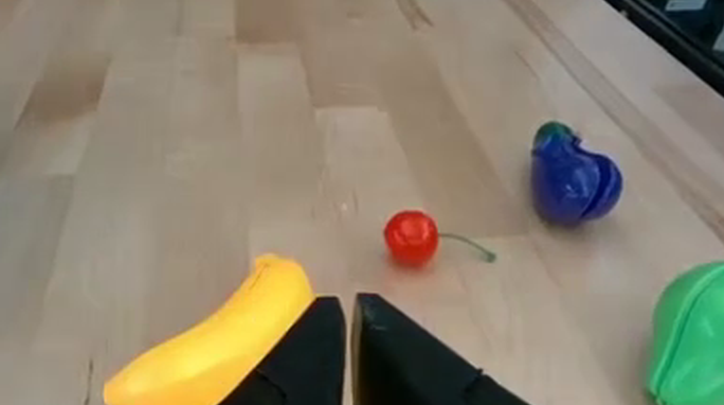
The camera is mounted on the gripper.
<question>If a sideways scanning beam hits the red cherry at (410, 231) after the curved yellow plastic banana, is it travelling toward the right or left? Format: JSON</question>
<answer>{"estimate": "right"}</answer>
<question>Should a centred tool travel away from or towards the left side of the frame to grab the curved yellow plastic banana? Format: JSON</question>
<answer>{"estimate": "towards"}</answer>
